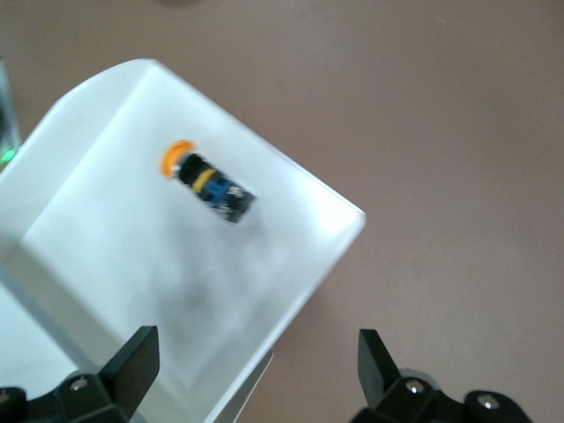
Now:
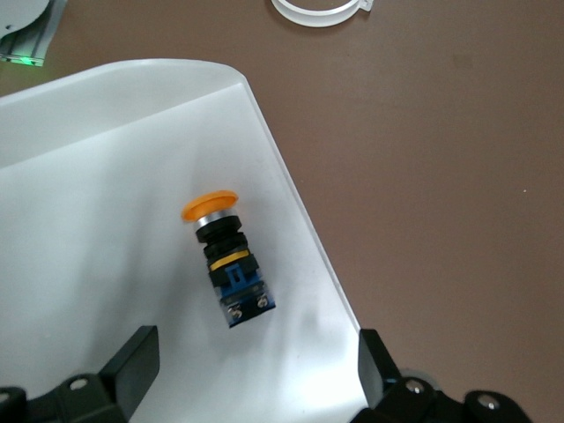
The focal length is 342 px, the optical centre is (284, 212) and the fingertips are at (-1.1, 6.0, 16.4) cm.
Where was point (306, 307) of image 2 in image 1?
[278, 187]
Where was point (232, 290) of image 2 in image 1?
[216, 197]
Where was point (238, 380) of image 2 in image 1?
[259, 256]
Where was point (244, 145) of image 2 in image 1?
[181, 107]
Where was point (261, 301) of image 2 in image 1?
[237, 193]
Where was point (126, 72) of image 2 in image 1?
[71, 102]
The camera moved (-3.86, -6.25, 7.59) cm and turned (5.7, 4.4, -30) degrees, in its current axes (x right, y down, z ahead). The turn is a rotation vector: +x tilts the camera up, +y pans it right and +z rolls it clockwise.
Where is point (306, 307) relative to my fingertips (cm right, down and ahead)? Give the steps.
In image 1: (278, 187)
Lens distortion: small
With the camera's turn undone = (278, 187) rotated by (-5.7, -4.4, 30) degrees = (257, 213)
Disparity in y = 213 - 307 = -94 px
Pixels from centre = 213 - 212 = 1 px
Depth = (focal length * move down - pixels from centre * move ahead) / disparity = (342 * (-6.25) - 1 * 7.59) / (-94) = (-2137.5 - 7.59) / (-94) = -2145.09 / (-94) = 22.8 cm
Right of the camera = (x - centre x) * depth / focal length = (306 - 284) * 22.8 / 342 = 1.5 cm
Down from the camera = (y - centre y) * depth / focal length = (307 - 212) * 22.8 / 342 = 6.3 cm
Offset = (right, down, depth) - fingertips = (1.5, 6.3, 22.8) - (-1.1, 6.0, 16.4) = (2.6, 0.3, 6.4) cm
Between the fingers? no
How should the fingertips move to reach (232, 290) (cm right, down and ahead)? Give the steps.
In image 1: (216, 197)
Lens distortion: small
With the camera's turn undone = (216, 197) rotated by (-5.7, -4.4, 30) degrees = (198, 190)
Disparity in y = 190 - 290 = -100 px
Pixels from centre = 190 - 212 = -22 px
Depth = (focal length * move down - pixels from centre * move ahead) / disparity = (342 * (-6.25) - (-22) * 7.59) / (-100) = (-2137.5 - (-166.98)) / (-100) = -1970.52 / (-100) = 19.7 cm
Right of the camera = (x - centre x) * depth / focal length = (232 - 284) * 19.7 / 342 = -3.0 cm
Down from the camera = (y - centre y) * depth / focal length = (290 - 212) * 19.7 / 342 = 4.5 cm
Offset = (right, down, depth) - fingertips = (-3.0, 4.5, 19.7) - (-1.1, 6.0, 16.4) = (-1.9, -1.5, 3.3) cm
Between the fingers? no
